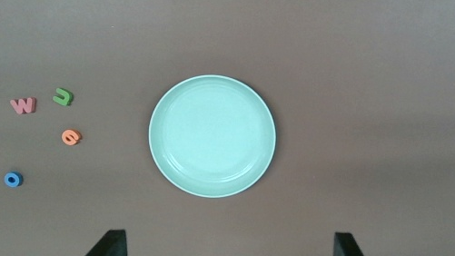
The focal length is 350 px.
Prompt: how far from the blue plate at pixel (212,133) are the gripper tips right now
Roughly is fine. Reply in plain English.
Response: The blue plate is 16 inches away.

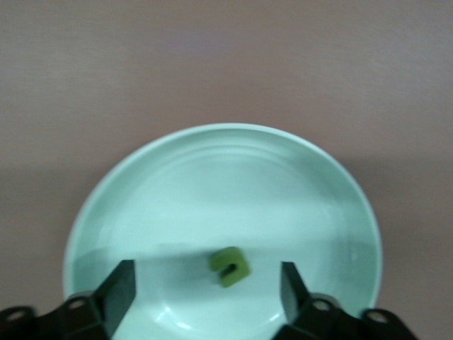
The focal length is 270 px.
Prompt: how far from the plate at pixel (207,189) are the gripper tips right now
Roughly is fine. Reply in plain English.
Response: The plate is 2 inches away.

